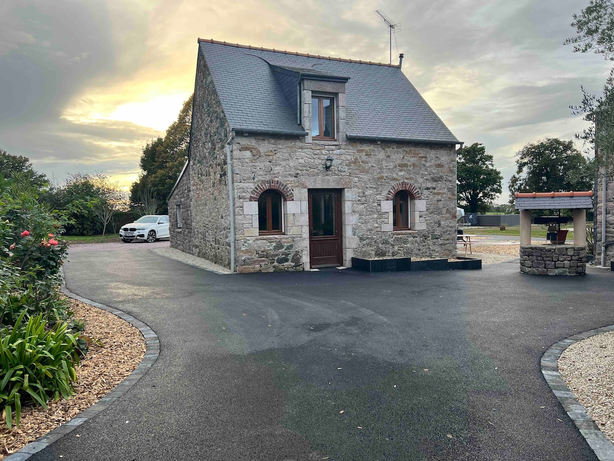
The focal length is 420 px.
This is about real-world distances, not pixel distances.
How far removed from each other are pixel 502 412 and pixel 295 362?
211 centimetres

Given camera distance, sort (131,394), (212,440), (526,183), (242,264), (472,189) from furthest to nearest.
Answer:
(472,189) > (526,183) > (242,264) > (131,394) > (212,440)

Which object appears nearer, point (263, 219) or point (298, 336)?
point (298, 336)

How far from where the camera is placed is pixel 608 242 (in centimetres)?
1233

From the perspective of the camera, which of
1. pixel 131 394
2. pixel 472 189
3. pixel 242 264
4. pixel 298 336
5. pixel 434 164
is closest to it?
pixel 131 394

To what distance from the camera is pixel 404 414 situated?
3.50m

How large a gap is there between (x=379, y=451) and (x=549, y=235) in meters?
13.5

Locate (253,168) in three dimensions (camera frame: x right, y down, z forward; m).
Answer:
(-1.47, -1.71, 11.66)

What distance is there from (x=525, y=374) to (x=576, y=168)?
8.77ft

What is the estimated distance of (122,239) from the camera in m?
26.3

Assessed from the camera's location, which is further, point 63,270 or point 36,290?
point 63,270

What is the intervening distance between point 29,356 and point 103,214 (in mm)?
27751

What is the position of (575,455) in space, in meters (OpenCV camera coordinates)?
(1.85, 1.55, 2.92)

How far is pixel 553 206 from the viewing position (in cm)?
1181

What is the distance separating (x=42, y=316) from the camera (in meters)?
5.19

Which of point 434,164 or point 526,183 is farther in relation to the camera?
point 526,183

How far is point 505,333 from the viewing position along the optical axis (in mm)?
5848

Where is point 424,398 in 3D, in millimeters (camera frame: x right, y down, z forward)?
(1047, 1494, 3783)

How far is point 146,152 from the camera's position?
1464 inches

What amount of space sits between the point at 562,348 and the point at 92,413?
521 cm

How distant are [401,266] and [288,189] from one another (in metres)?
3.91

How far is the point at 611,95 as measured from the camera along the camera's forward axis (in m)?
4.49

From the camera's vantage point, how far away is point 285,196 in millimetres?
12016
